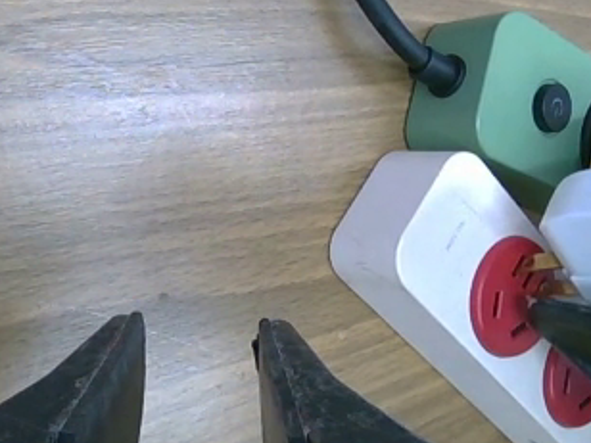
the spot at pixel 311,307 depth estimate: 224 mm
depth of the spot at pixel 183,384: 200 mm
the spot at pixel 183,384 distance from the spot at pixel 311,307: 46 mm
more distant of the spot at pixel 148,93 / the spot at pixel 511,200: The spot at pixel 511,200
depth of the spot at pixel 329,273: 228 mm
